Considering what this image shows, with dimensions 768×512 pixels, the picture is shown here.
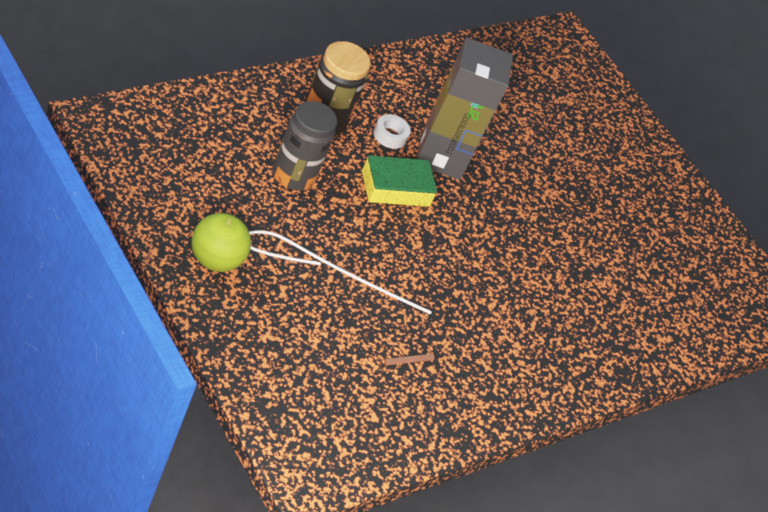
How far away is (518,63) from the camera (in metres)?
2.665

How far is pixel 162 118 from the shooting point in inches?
91.93

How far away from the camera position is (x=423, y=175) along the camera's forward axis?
7.794 feet

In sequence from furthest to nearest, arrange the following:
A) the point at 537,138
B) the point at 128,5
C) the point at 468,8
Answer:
the point at 468,8
the point at 128,5
the point at 537,138

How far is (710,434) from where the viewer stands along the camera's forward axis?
123.17 inches

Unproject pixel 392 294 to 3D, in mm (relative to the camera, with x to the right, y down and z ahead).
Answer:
(11, 52, 2251)

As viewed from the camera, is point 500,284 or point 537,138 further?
point 537,138

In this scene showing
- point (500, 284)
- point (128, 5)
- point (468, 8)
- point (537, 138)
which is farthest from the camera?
point (468, 8)

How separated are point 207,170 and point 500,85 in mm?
424

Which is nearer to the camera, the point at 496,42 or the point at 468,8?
the point at 496,42

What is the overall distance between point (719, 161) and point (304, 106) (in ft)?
5.400

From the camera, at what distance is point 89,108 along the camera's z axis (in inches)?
90.71

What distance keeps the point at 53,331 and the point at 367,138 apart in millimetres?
801

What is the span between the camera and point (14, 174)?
1751 millimetres

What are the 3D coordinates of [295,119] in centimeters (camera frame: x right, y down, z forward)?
(-12.0, -18.5, 224.7)

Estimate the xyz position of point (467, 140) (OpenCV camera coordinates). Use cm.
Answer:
(12.0, -16.7, 238.5)

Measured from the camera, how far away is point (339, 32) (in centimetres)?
354.8

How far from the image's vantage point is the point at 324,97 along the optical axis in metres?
2.360

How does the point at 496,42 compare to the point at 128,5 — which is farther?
the point at 128,5

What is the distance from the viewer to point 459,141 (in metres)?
2.389

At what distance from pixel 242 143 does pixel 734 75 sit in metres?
1.866

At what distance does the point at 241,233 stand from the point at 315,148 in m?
0.184

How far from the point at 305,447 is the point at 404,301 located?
0.297 meters
